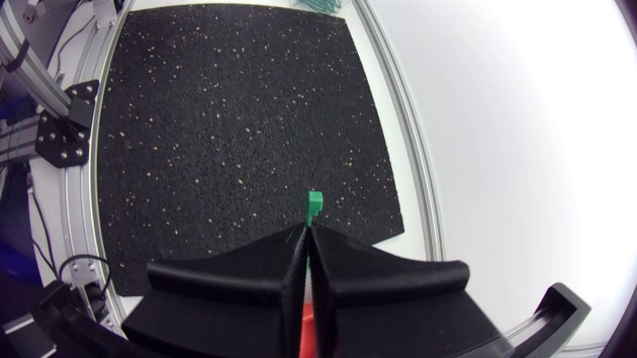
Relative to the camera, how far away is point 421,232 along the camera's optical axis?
1.753 ft

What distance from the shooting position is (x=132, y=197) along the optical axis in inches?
10.84

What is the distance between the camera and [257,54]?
16.15 inches

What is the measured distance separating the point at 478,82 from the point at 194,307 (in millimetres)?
556

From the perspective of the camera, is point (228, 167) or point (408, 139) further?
point (408, 139)

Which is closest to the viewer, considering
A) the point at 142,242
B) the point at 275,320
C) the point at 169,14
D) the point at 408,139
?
the point at 275,320

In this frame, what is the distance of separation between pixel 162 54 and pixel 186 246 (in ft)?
1.189

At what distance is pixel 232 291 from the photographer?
36 mm

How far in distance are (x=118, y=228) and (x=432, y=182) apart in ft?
2.170

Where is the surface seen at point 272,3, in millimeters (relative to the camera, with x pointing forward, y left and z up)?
(465, 118, 459)

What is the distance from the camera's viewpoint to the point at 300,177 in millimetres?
406

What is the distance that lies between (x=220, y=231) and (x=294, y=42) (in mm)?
421

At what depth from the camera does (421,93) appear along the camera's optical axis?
1.743 ft

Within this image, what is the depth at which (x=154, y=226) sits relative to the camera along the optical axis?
285 mm

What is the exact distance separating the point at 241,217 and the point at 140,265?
194 mm

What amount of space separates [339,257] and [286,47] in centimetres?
50.0

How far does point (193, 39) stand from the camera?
0.354 m

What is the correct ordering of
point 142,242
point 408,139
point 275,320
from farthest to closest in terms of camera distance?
point 408,139, point 142,242, point 275,320

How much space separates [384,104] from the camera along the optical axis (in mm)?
552

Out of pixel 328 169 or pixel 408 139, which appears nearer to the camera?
pixel 328 169

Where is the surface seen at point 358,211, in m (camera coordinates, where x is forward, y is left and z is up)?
(0.445, -0.078, -0.065)

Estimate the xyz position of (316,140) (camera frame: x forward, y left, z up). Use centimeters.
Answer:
(43.3, 0.3, 7.4)

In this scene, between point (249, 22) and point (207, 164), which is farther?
point (249, 22)
